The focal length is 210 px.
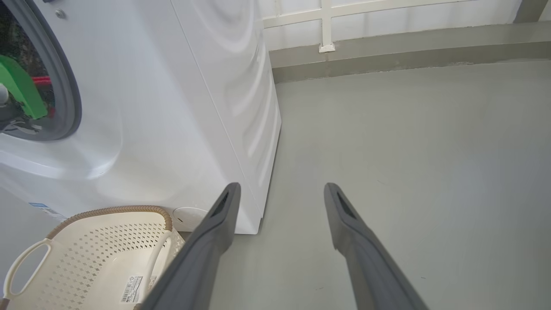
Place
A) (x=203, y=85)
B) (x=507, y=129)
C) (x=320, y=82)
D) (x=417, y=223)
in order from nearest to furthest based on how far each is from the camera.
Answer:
1. (x=203, y=85)
2. (x=417, y=223)
3. (x=507, y=129)
4. (x=320, y=82)

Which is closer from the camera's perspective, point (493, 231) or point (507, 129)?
point (493, 231)

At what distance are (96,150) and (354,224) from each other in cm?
39.0

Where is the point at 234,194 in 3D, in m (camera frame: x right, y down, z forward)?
(-0.017, 0.018, 0.092)

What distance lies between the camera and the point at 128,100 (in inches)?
8.73

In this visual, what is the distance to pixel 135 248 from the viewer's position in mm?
465

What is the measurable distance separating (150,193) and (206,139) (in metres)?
0.191

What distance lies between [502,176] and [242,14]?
0.608m

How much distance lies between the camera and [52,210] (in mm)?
486

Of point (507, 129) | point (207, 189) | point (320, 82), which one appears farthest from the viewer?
point (320, 82)

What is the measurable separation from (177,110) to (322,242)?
346 millimetres

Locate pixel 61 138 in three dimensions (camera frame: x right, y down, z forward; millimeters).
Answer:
(-328, -22, 317)

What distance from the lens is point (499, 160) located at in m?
0.450

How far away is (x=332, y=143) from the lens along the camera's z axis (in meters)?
0.597

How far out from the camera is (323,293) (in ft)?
1.140

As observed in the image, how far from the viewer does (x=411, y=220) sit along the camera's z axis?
15.91 inches

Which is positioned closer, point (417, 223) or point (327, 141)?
point (417, 223)

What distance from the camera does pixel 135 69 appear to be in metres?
0.194

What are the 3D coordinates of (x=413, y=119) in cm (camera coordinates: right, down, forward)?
(39.7, -9.4, 59.7)

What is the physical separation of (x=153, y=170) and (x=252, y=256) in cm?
24.7

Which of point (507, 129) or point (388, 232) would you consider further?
point (507, 129)

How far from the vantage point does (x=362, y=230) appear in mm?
74

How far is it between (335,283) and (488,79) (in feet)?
2.628
